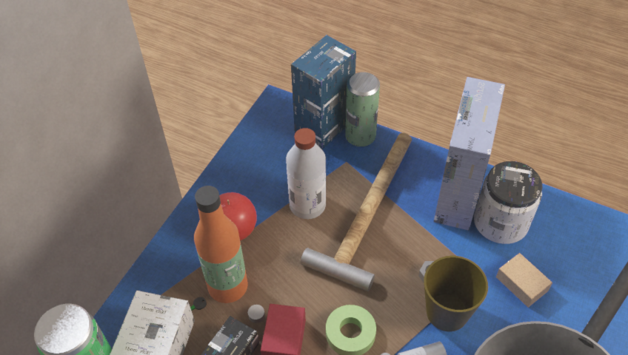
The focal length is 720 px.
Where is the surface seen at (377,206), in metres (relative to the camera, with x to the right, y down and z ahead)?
(0.100, 0.046, 1.140)

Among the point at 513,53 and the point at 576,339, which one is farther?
the point at 513,53

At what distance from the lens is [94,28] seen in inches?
51.41

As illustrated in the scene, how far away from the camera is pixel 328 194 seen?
3.856 ft

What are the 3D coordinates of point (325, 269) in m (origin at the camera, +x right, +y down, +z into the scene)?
(0.017, 0.137, 1.068)

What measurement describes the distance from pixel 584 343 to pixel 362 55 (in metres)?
1.552

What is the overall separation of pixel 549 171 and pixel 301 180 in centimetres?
118.1

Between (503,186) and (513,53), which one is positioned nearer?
(503,186)

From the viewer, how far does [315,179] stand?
1068mm

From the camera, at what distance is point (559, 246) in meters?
1.112

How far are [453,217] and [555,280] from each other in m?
0.175

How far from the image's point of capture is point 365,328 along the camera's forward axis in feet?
3.321

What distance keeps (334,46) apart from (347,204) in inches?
9.97

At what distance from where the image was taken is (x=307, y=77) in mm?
1117

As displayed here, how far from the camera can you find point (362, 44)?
235.8cm

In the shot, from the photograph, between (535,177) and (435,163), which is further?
(435,163)

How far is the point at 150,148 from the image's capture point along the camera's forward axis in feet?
5.385

